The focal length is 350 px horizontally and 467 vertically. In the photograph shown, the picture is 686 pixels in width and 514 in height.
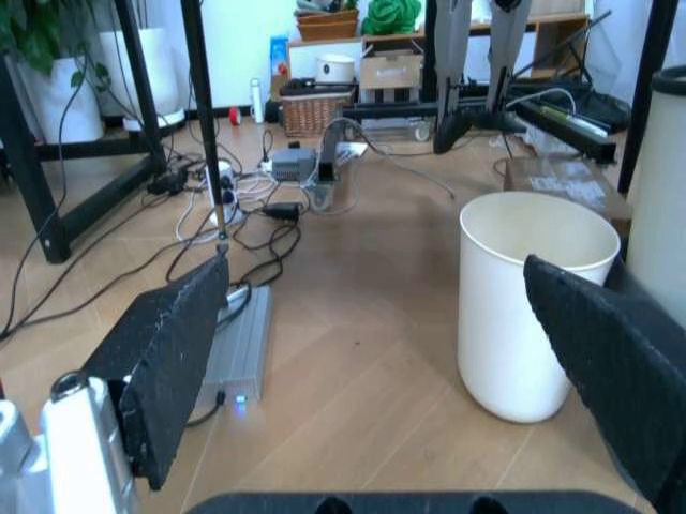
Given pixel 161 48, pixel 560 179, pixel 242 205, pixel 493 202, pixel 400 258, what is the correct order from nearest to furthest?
pixel 493 202 → pixel 560 179 → pixel 400 258 → pixel 242 205 → pixel 161 48

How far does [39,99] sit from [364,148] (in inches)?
82.37

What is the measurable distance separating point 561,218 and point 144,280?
3.480 ft

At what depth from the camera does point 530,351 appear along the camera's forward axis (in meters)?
0.51

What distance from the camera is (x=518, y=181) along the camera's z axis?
81.1 centimetres

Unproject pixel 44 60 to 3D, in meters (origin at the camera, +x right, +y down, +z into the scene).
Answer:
(-1.767, -0.888, 2.045)

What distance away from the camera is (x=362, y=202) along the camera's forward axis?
4.350 ft

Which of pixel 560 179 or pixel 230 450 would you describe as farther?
pixel 560 179

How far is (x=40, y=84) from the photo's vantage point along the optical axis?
6.962ft

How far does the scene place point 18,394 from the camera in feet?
2.37

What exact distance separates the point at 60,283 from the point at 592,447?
135.7 centimetres

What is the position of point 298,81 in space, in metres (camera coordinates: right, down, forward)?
(-0.263, -0.841, 2.190)

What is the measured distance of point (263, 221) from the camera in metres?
1.26

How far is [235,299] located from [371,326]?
0.33 m

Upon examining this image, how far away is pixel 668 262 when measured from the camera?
15.92 inches

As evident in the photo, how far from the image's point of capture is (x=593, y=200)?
71.2cm

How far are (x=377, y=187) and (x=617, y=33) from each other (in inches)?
59.08

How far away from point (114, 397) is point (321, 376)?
65.8 centimetres

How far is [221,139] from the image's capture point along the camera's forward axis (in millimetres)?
2206

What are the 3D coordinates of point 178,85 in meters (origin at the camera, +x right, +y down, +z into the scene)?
(-1.200, -0.966, 2.552)

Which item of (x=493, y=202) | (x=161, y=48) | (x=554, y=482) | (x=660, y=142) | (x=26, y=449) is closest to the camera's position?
(x=26, y=449)

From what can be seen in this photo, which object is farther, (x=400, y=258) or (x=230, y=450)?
(x=400, y=258)

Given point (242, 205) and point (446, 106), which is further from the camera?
point (242, 205)
